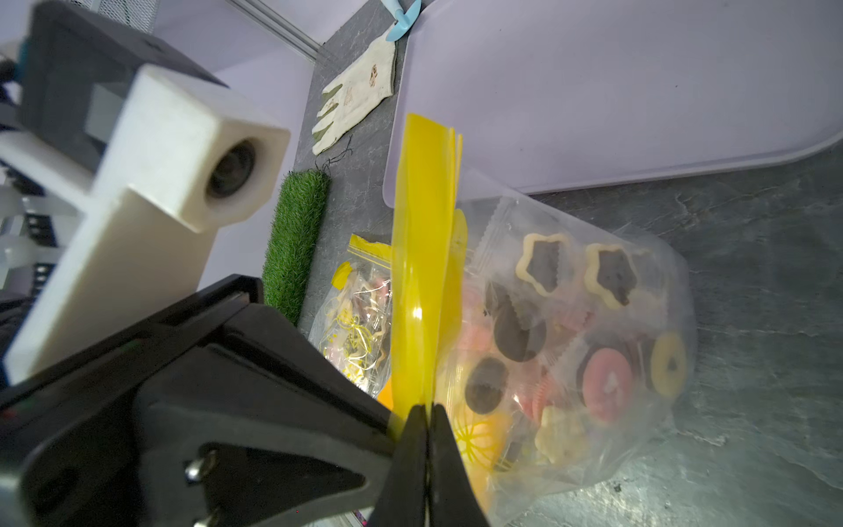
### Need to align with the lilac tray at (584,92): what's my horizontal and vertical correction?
right: 13.0 cm, then up: 9.2 cm

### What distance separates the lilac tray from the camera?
roughly 24.2 cm

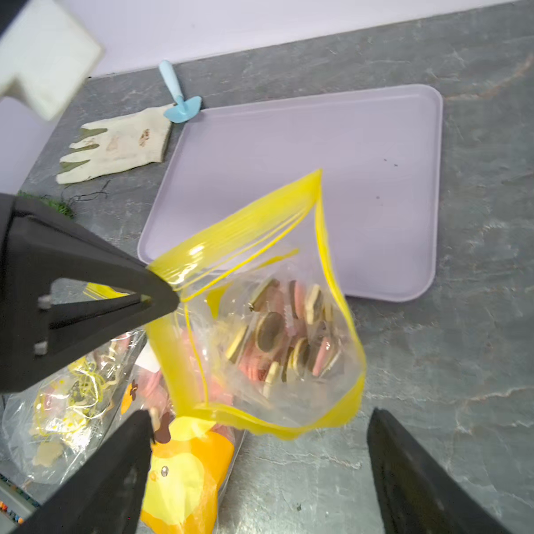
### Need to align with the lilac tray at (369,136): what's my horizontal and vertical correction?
right: 14.2 cm, then up: 4.8 cm

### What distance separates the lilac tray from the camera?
roughly 38.6 cm

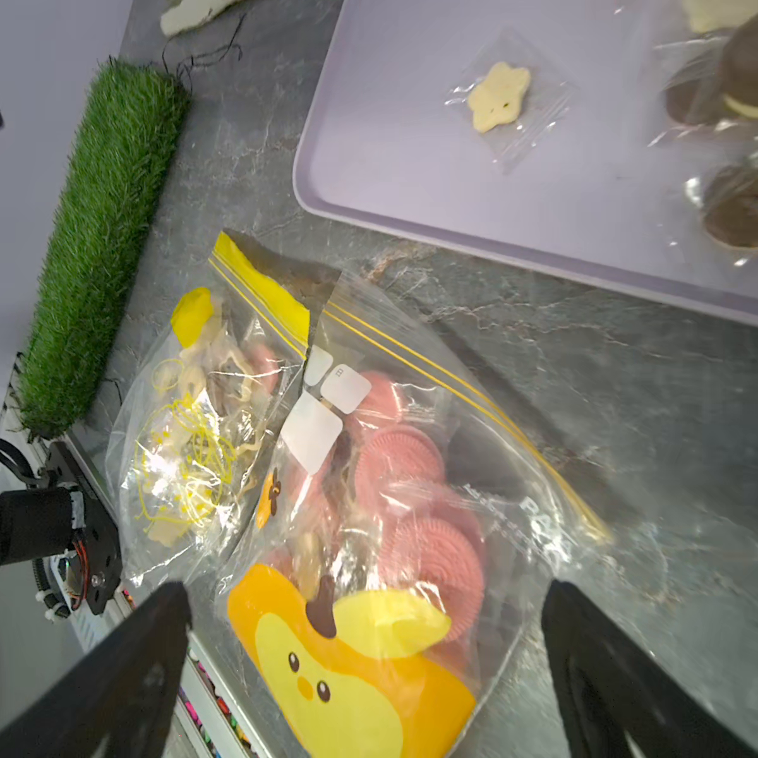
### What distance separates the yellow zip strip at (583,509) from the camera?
roughly 17.2 cm

